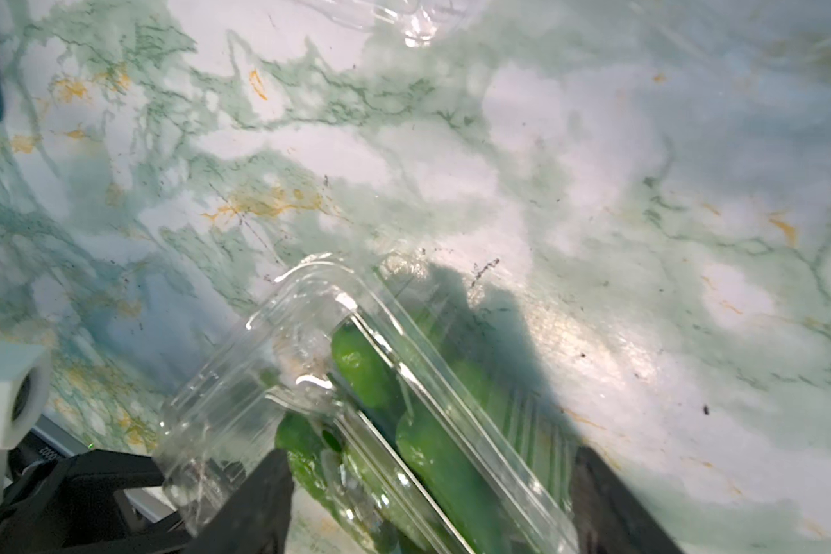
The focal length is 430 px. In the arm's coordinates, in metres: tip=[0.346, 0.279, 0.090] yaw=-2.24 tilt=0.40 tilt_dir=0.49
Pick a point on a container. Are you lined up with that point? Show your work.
Container: at (414, 538)
Spot straight below the gripper: (491, 311)
Error right in the image ≈ -0.014 m
Error up in the image ≈ -0.062 m
Image right, in the arm's axes = (cos(yaw), sin(yaw)) = (cos(-2.24), sin(-2.24)) = (-0.620, -0.784)
Image up, in the arm's axes = (-sin(yaw), cos(yaw)) = (0.784, -0.620)
Move = error right · image right + error up · image up = -0.014 · (-0.620, -0.784) + (-0.062) · (0.784, -0.620) = (-0.040, 0.049) m
Target = tip + move = (0.346, 0.279) + (-0.040, 0.049) = (0.306, 0.328) m
Length of the move = √((-0.040)² + 0.049²) = 0.063 m
Lined up (within 0.02 m)? 0.063 ≥ 0.02, so no
